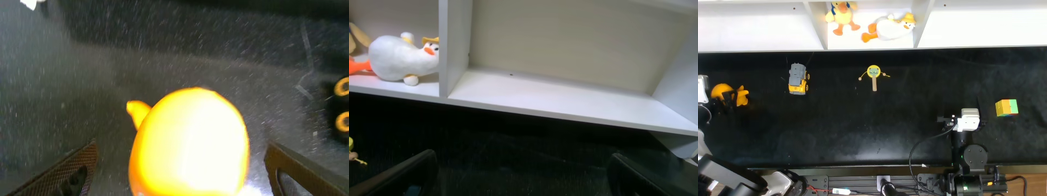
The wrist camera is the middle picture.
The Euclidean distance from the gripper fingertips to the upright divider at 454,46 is 259 mm.
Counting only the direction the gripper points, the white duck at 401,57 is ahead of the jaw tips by 187 mm.
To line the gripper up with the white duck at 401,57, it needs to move 204 mm left.
